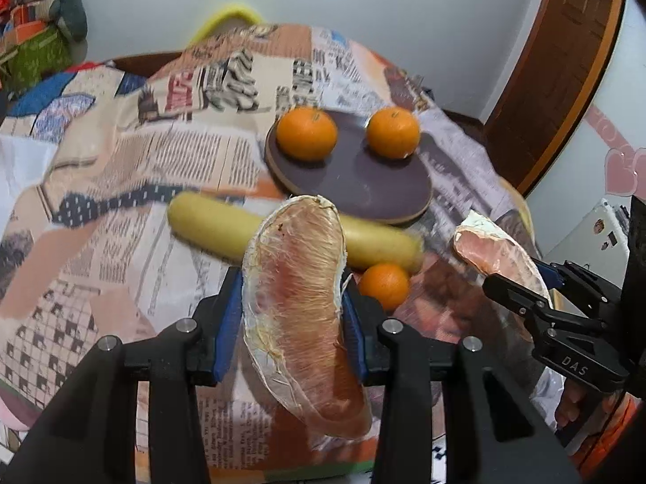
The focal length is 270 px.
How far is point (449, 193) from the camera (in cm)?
29.9
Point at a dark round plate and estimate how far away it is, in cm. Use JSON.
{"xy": [368, 186], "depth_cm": 28.5}
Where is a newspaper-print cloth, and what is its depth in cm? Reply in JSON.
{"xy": [91, 262], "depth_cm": 17.0}
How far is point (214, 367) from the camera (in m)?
0.063
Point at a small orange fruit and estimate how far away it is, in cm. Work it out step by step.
Pixel: (306, 134)
Edge pixels: (276, 126), (336, 141)
Size in pixels = √((336 - 276)² + (141 - 126)²) = 62 px
True size ≈ 6.3 cm
Depth = focal length · true size / size in pixels = 270 · 6.3 / 62 = 27.4 cm
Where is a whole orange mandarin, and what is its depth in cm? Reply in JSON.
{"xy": [385, 282], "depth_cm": 17.3}
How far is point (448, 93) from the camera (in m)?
1.754
